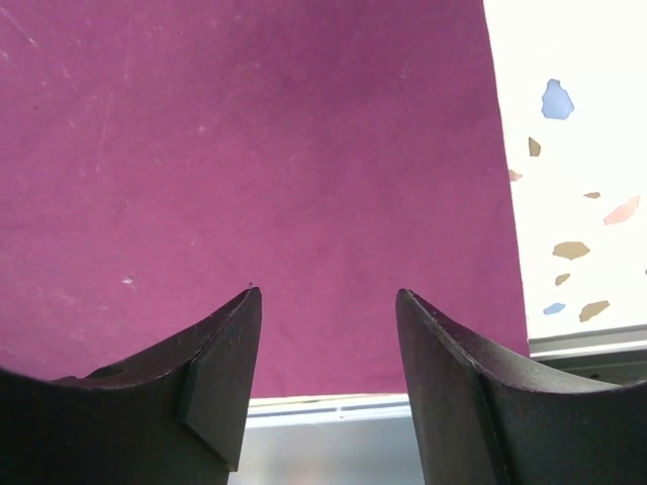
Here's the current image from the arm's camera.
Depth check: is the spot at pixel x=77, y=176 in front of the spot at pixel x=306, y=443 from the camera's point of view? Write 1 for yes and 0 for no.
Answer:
1
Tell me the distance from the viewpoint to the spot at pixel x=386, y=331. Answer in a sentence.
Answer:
Measured from the camera, the spot at pixel x=386, y=331 is 30.8 centimeters away.
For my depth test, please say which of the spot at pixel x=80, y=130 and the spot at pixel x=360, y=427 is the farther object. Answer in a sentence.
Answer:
Of the spot at pixel x=80, y=130 and the spot at pixel x=360, y=427, the one farther from the camera is the spot at pixel x=360, y=427.
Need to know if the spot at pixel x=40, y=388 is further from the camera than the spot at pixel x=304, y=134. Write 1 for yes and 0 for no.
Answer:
0
